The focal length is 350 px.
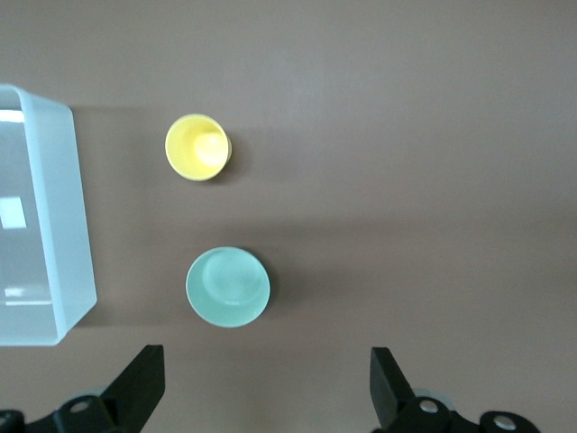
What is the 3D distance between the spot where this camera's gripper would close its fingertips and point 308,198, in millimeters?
365

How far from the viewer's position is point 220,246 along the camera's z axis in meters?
0.533

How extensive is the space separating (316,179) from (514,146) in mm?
286

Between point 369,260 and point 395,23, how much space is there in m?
0.331

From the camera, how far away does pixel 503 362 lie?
1.873 feet

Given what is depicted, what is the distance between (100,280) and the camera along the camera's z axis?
54.7cm

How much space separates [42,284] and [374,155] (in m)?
0.548

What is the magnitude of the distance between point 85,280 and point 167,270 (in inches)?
4.70

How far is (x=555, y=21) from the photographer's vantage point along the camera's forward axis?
0.459 metres

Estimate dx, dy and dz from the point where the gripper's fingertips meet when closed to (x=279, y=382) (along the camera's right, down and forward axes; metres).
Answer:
(-0.009, 0.209, 0.419)

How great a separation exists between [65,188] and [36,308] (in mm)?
218

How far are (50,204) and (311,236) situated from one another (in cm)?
35.2

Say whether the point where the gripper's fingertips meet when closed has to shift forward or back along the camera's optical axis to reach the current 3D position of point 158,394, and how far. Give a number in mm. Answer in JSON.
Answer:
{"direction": "back", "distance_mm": 20}

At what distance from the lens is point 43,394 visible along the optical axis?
1.951 ft

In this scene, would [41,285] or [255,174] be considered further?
[41,285]

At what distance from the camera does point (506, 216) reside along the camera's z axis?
0.518 m

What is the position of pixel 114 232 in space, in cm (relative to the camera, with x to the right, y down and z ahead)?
(-26.9, 1.8, 52.9)

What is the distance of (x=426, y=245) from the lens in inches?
20.83

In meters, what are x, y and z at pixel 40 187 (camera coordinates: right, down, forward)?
(-0.308, -0.041, 0.425)

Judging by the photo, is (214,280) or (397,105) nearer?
(397,105)

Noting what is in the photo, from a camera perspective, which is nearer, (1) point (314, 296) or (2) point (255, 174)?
(2) point (255, 174)

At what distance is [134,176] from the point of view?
0.510 meters

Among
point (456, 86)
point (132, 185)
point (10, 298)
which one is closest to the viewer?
point (456, 86)

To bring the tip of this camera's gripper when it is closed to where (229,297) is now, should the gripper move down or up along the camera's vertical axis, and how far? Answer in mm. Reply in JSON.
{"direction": "down", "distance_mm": 58}

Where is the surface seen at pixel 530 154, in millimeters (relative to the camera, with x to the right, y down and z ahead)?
(344, -94, 498)

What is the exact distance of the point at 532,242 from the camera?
20.72 inches

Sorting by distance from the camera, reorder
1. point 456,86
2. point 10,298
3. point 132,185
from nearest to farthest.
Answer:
point 456,86 → point 132,185 → point 10,298
